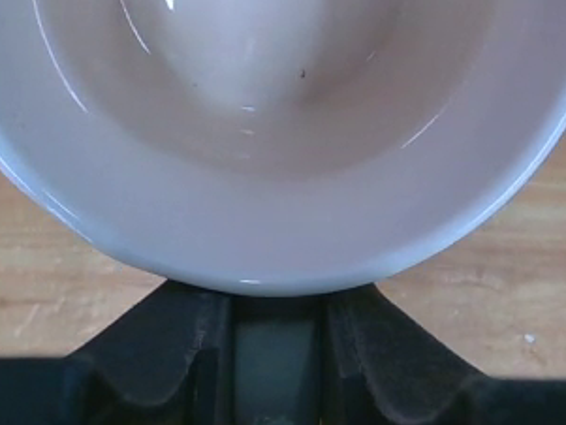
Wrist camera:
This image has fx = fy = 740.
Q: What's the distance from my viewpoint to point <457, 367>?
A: 8.3cm
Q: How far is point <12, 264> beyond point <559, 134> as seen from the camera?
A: 16.9cm
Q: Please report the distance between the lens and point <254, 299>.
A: 11.0cm
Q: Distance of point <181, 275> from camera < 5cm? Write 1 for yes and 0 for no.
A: 0
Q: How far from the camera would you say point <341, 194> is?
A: 11.3cm
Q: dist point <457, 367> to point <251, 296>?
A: 3.7cm
